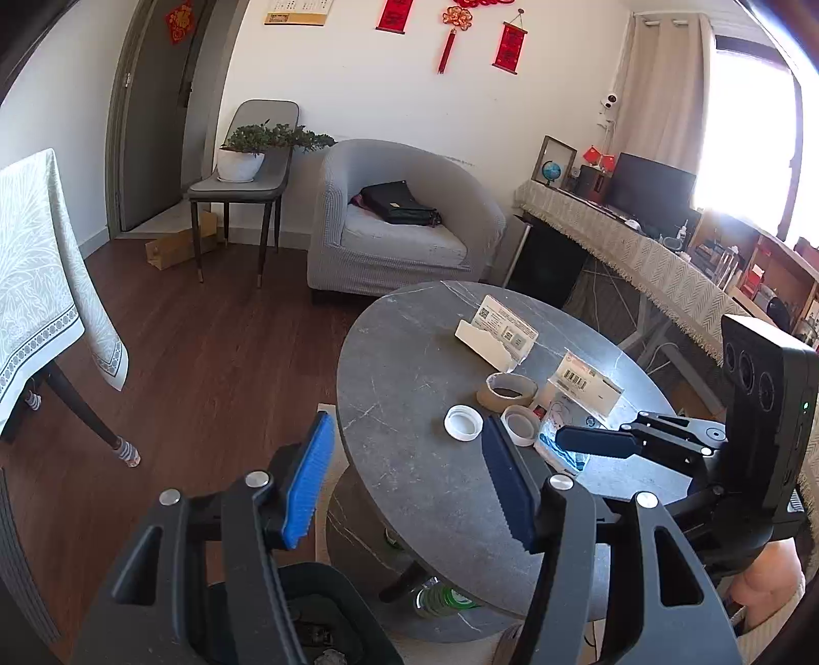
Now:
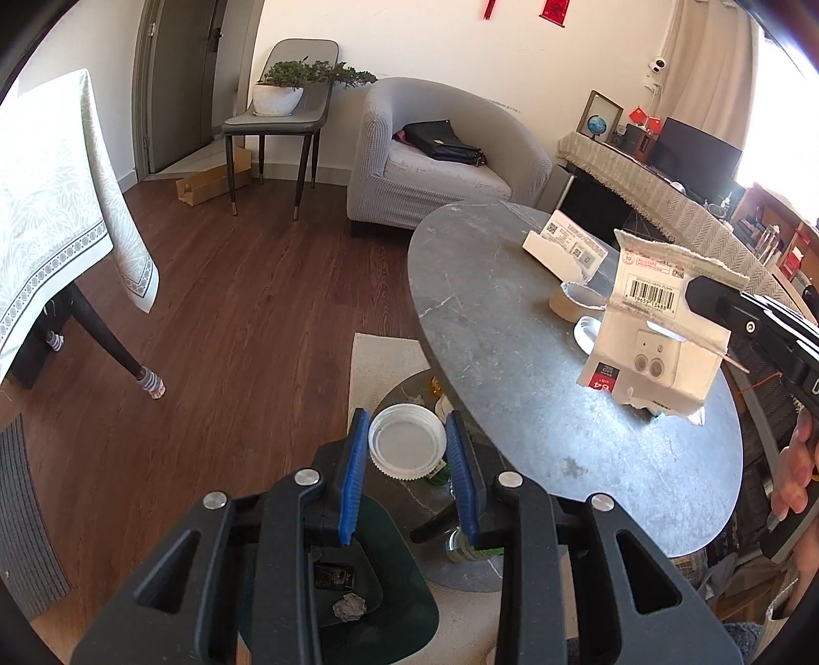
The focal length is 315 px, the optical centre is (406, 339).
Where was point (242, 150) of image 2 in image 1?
[208, 213]
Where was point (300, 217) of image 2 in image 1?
[264, 284]
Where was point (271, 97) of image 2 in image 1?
[234, 163]
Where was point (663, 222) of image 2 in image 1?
[619, 263]
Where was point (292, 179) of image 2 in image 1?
[256, 245]
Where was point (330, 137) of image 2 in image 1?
[291, 201]
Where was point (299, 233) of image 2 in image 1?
[263, 301]
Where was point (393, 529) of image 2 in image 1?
[355, 593]
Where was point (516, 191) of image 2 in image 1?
[471, 249]
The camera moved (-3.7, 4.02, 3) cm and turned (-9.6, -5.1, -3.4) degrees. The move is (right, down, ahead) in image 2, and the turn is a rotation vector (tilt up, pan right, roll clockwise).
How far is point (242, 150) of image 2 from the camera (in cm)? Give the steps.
In image 1: (208, 213)
Lens distortion: too large to triangulate
Depth ≈ 129.5 cm
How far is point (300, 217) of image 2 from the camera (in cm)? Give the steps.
In image 1: (264, 284)
Lens distortion: too large to triangulate
Depth ≈ 125.5 cm
